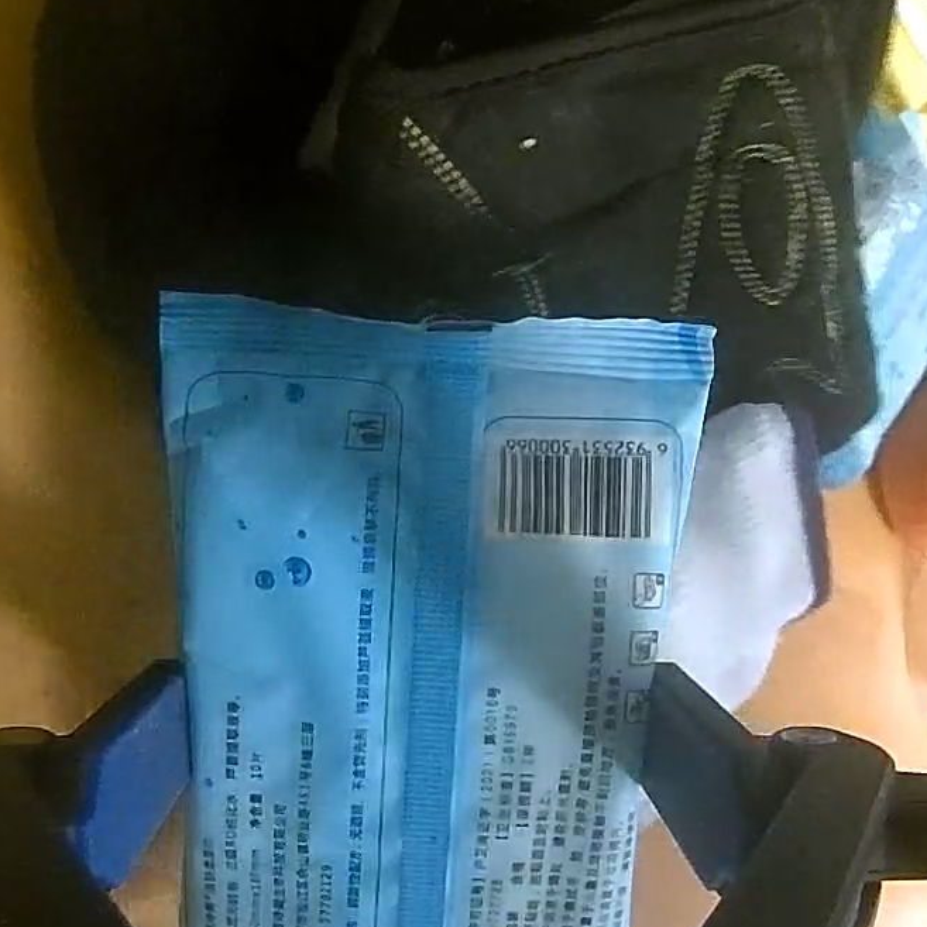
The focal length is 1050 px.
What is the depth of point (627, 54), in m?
0.161
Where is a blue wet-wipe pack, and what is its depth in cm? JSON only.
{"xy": [425, 606], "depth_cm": 14.2}
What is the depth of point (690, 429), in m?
0.143
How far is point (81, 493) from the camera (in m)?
0.179
